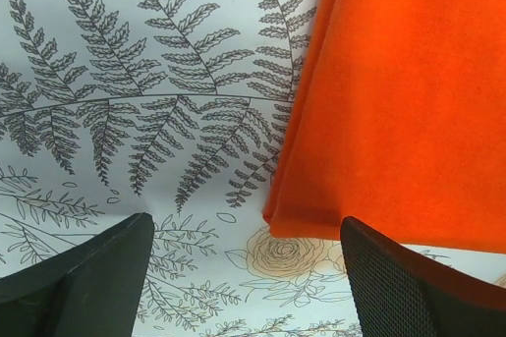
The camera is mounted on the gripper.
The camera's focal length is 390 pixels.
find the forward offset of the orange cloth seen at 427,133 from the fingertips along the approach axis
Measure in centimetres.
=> Around 2.4 cm.
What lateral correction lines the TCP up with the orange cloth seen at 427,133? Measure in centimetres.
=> 6.9 cm right.
